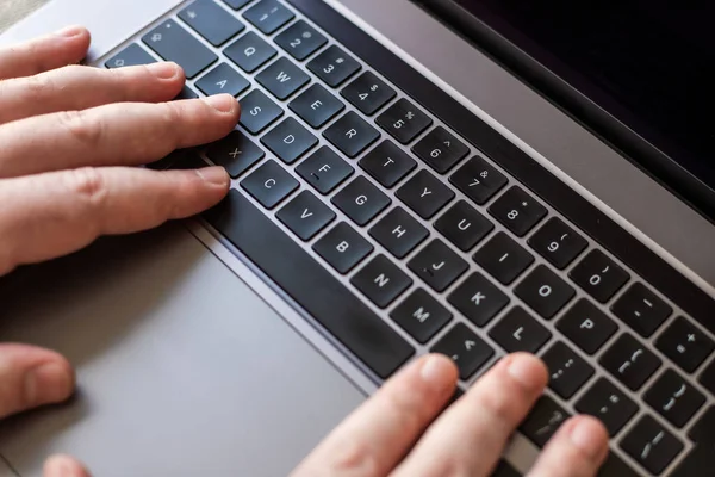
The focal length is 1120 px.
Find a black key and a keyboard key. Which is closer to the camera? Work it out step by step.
Black key: pixel (303, 290), depth ≈ 42.4 cm
Keyboard key: pixel (179, 48), depth ≈ 47.7 cm
Comparison: 42.4 < 47.7
Answer: black key
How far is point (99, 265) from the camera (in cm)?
43.1
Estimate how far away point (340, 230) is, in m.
0.434
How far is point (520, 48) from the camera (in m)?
0.466
